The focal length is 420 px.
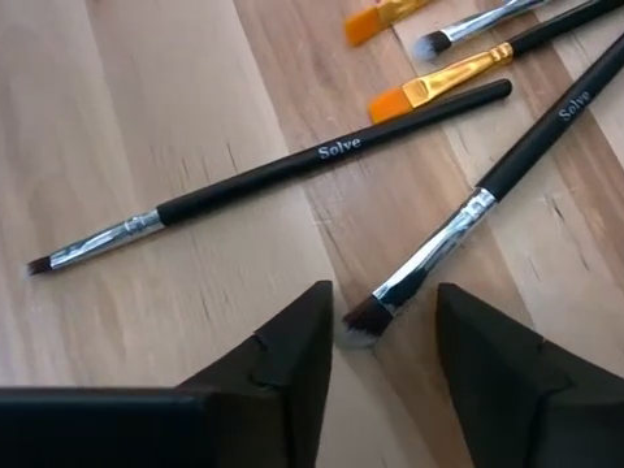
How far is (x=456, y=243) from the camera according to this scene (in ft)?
0.287

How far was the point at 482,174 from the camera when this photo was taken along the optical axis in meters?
0.092

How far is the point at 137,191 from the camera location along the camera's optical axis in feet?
0.308

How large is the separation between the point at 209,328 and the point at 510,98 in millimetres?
87

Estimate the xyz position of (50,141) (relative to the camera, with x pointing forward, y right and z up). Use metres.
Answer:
(0.098, -0.058, 0.021)

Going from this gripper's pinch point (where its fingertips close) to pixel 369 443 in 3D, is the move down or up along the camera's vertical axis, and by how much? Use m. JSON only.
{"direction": "down", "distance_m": 0.022}

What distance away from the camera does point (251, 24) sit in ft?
0.343

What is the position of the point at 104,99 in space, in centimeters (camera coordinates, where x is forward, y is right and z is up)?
(10.0, -4.7, 3.1)

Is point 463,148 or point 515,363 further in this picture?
point 463,148

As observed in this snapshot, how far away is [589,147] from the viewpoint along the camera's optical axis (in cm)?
9.2

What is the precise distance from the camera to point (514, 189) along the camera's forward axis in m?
0.090

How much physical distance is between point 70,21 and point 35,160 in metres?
0.036

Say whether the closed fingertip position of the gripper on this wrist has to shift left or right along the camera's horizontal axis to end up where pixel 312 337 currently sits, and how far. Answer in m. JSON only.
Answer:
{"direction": "left", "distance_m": 0.019}

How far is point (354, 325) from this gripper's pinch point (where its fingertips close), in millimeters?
24

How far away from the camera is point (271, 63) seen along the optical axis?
102mm

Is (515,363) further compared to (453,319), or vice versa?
(453,319)

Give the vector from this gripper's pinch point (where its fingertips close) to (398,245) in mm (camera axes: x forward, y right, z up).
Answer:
(-18, -1, 18)

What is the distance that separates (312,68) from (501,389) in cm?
8.1

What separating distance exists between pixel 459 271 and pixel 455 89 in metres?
0.045

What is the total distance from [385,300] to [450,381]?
24 millimetres

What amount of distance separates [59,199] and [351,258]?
0.064 metres

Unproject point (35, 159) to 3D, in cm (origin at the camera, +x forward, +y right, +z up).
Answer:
(9.7, -6.0, 1.6)

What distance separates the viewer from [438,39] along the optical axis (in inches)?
3.96

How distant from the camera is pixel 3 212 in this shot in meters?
0.094

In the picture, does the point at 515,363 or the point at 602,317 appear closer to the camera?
the point at 515,363
